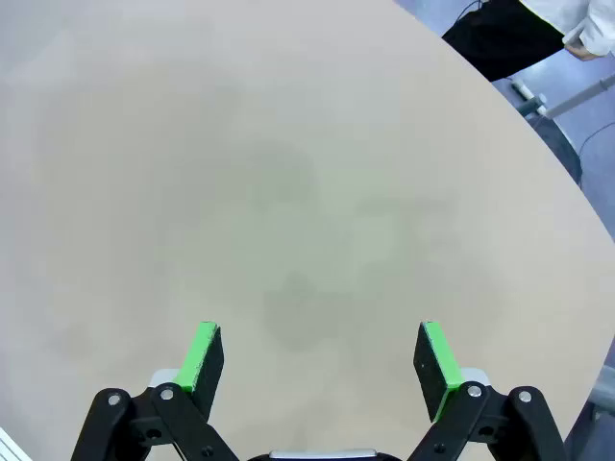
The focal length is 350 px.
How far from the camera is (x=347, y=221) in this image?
0.901ft

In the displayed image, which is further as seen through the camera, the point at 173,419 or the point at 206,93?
the point at 206,93

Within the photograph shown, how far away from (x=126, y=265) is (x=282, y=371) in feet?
0.47

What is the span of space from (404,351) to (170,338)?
0.19 m

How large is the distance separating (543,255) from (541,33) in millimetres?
683

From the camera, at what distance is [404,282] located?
0.28 m

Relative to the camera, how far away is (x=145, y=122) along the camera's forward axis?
254 mm

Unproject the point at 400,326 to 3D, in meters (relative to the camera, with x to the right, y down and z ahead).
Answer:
(0.075, 0.072, 0.273)

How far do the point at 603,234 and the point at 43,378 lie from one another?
0.64 m

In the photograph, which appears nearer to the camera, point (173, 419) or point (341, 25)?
point (173, 419)

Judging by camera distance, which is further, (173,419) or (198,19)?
(198,19)

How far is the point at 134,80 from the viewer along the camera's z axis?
0.26m

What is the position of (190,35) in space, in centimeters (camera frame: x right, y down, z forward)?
(-10.9, -18.7, 26.9)

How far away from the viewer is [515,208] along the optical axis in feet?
1.01

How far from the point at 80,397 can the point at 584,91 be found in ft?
6.66

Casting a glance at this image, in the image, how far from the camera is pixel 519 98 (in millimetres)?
1471

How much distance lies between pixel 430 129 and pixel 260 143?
157mm

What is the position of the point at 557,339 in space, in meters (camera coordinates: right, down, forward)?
(0.276, 0.112, 0.304)

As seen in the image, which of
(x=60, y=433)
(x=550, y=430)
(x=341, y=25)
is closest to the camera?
(x=550, y=430)

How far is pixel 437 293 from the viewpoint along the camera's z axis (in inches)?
11.09

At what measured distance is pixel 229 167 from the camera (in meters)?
0.26

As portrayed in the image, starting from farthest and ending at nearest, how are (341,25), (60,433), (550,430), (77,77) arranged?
(341,25) > (77,77) > (60,433) > (550,430)

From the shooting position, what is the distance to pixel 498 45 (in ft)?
2.33
